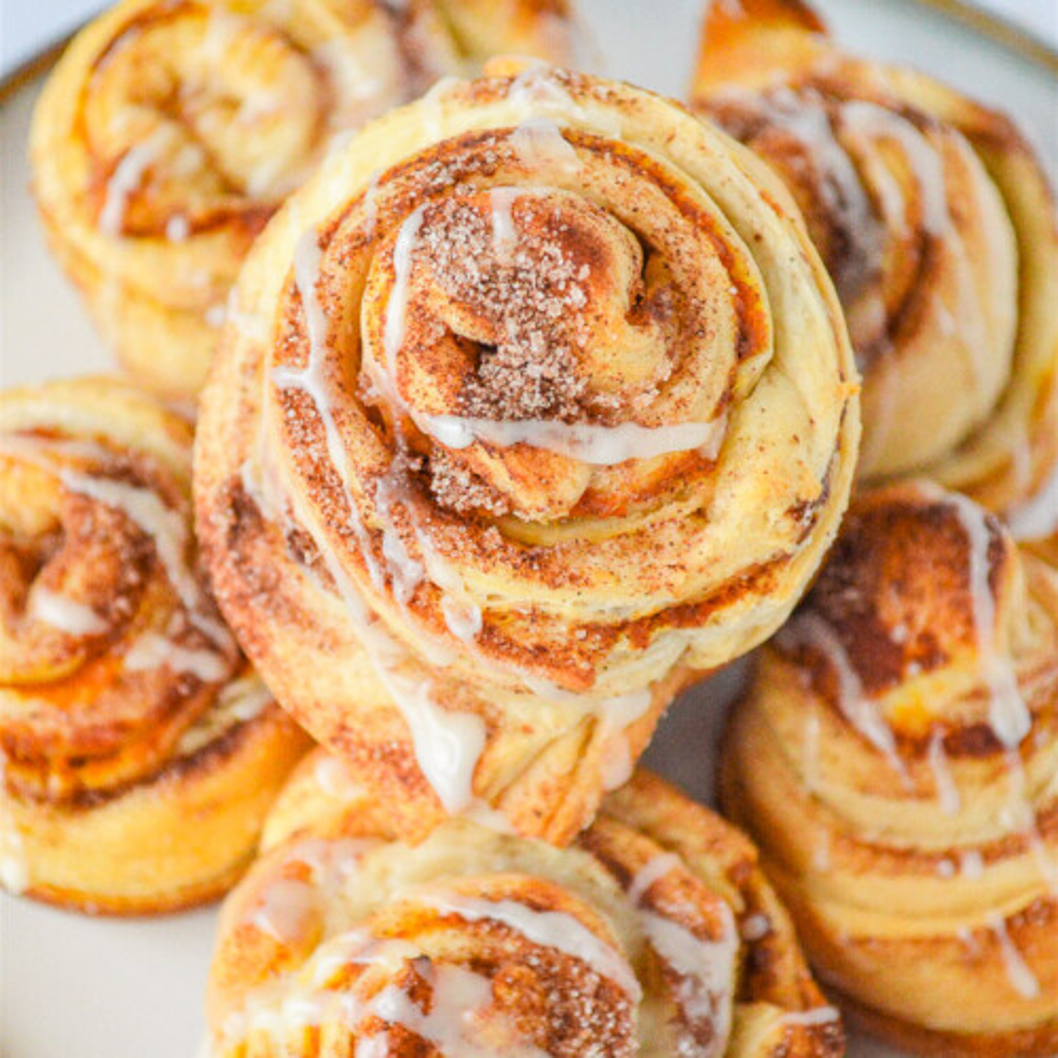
The actual distance between point (x=500, y=170) and the cinnamon roll pastry at (x=519, y=441) is close to 3cm.
From the viewpoint of this photo, point (x=739, y=365) is 26cm away.
Relative to the camera, the cinnamon roll pastry at (x=519, y=441) sits at a depth of 25cm.
Point (x=500, y=170) sits 26cm from the camera.
Point (x=233, y=540) sits 29cm from the camera.
Point (x=667, y=212) appears at a camera distance of 26cm.
